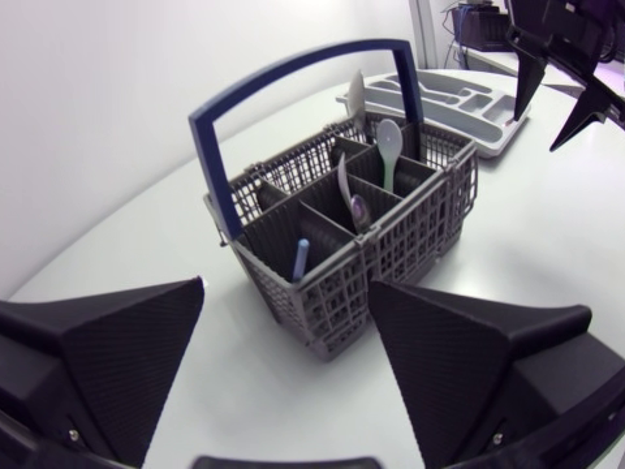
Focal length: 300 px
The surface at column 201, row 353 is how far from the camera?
0.267 meters
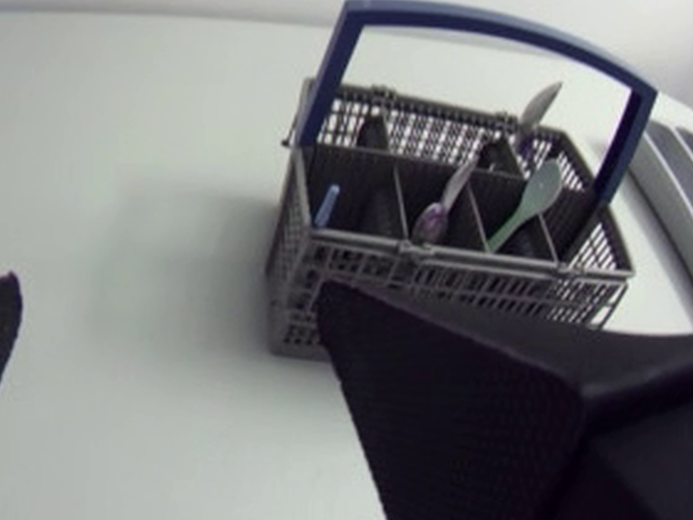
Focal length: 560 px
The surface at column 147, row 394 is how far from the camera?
0.317 meters
